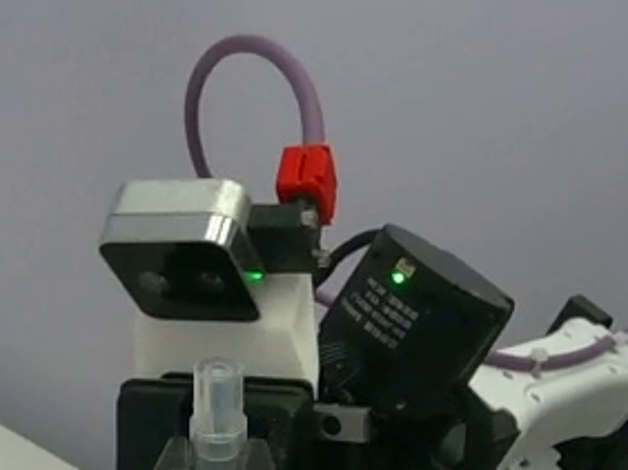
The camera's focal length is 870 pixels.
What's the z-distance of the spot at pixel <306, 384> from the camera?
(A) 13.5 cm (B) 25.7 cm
(B)

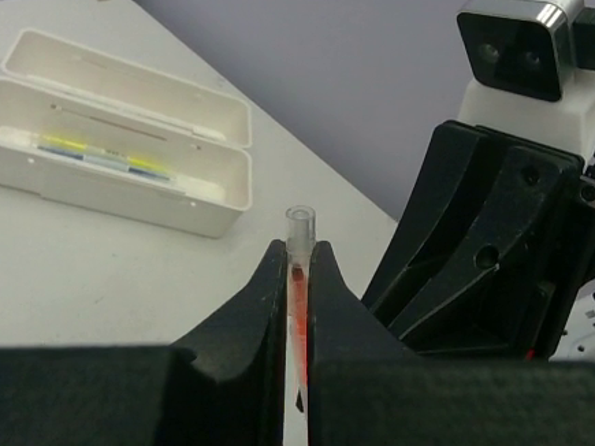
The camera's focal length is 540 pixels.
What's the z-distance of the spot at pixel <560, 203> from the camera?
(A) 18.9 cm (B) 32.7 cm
(A)

